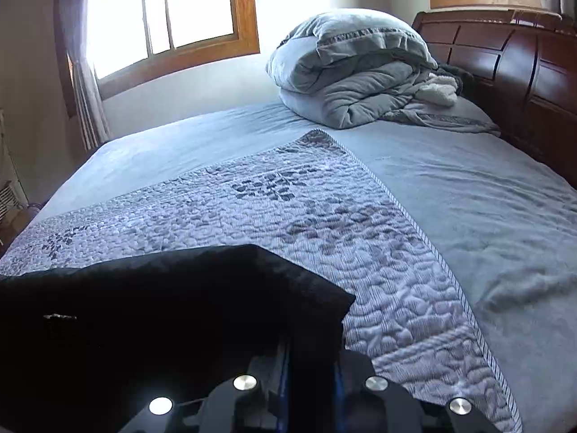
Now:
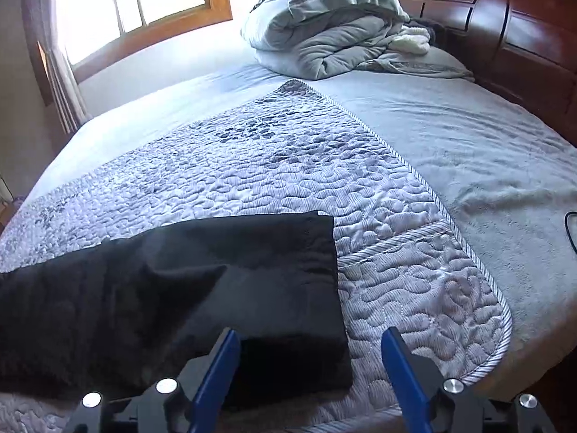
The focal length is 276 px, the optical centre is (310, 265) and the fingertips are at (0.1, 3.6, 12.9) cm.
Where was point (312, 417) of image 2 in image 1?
out of view
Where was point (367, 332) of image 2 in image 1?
out of view
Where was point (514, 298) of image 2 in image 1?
[527, 411]
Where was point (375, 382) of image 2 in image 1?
out of view
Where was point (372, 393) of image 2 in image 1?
out of view
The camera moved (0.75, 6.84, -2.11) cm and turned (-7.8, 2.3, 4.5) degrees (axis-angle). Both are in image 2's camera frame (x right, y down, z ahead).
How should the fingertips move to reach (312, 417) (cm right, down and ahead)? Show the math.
Match in image 1: out of view, so can't triangulate
Estimated depth ≈ 16.9 cm
Right of the camera ≈ 0.1 cm
Down from the camera ≈ 10.5 cm
From the fingertips = (right, down, depth) − fingertips = (0.1, 10.5, 16.9) − (0.1, 3.6, 12.9) = (0.0, 6.9, 4.0) cm
Is that point where the fingertips would close? no
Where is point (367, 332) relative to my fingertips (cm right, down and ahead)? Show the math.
Match in image 1: out of view, so can't triangulate
Estimated depth ≈ 21.8 cm
Right of the camera ≈ 4.7 cm
Down from the camera ≈ 5.5 cm
From the fingertips = (right, down, depth) − fingertips = (4.7, 5.5, 21.8) − (0.1, 3.6, 12.9) = (4.6, 1.9, 8.9) cm
Is that point where the fingertips would close? no
